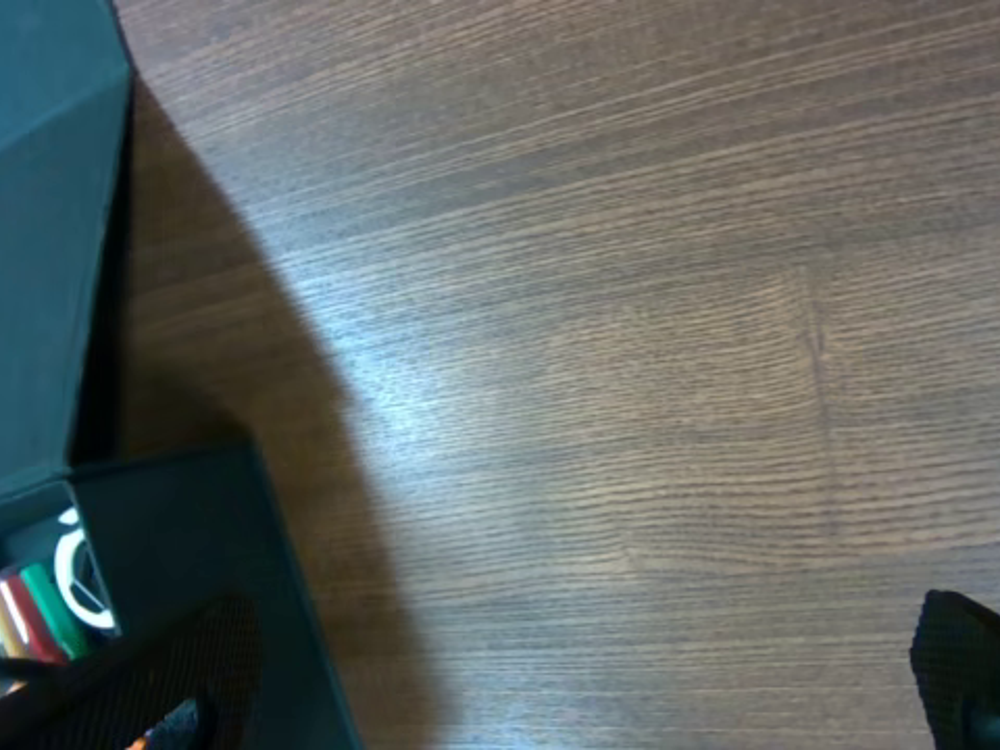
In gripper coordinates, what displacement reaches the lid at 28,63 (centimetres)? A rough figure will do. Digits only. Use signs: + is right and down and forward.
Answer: -25, -7, 26
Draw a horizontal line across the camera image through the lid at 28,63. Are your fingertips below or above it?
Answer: Below.
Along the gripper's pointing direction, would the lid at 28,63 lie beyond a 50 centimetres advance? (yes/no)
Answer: No.
